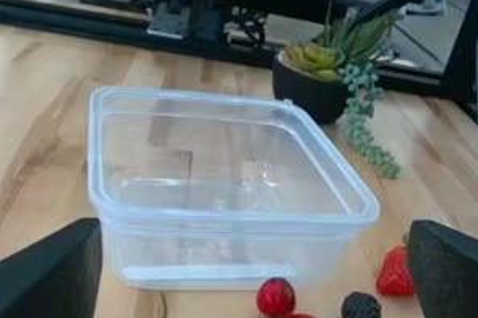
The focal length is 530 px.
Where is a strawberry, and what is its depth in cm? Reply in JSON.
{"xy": [394, 283], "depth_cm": 34.4}
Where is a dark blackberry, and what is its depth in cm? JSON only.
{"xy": [362, 309], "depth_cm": 30.4}
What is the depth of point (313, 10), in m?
0.971
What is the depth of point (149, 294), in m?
0.311
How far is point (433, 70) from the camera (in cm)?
78.1
